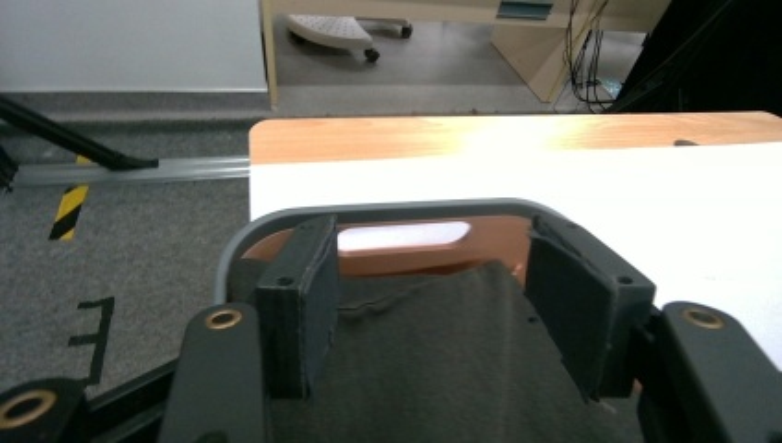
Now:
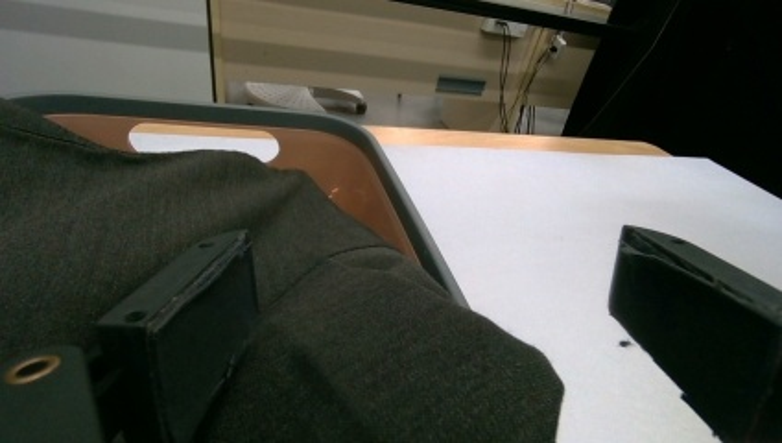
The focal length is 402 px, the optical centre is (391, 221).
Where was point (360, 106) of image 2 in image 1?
[405, 29]
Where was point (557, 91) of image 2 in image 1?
[635, 12]
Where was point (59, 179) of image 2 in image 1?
[342, 359]
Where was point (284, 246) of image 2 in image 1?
[541, 399]
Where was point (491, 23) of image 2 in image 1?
out of view
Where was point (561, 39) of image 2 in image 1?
out of view
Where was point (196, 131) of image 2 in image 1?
[314, 143]
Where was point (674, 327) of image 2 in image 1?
on the gripper
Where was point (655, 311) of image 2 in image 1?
on the gripper
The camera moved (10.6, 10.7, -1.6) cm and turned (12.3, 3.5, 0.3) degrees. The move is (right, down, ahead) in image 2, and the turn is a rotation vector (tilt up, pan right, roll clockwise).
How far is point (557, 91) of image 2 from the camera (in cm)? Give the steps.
Same point in image 1: (635, 12)
Lens distortion: small
With the camera's turn undone = (635, 12) rotated by (-12.3, -3.5, -0.3) degrees = (584, 116)
Parallax in x = 584 - 557 = 27 px
Pixels from centre = 584 - 391 = 193 px
Depth = (focal length * move right - pixels from centre * move ahead) / parallax = (402 * 10.6 - 193 * (-1.6)) / 27 = (4261.2 - (-308.8)) / 27 = 4570 / 27 = 169.3 cm
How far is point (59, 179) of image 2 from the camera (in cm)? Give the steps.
Same point in image 1: (342, 359)
Lens distortion: small
With the camera's turn undone = (342, 359) rotated by (-12.3, -3.5, -0.3) degrees = (311, 467)
Parallax in y = 467 - 179 = 288 px
Pixels from centre = 467 - 221 = 246 px
Depth = (focal length * move down - pixels from centre * move ahead) / parallax = (402 * 10.7 - 246 * (-1.6)) / 288 = (4301.4 - (-393.6)) / 288 = 4695 / 288 = 16.3 cm
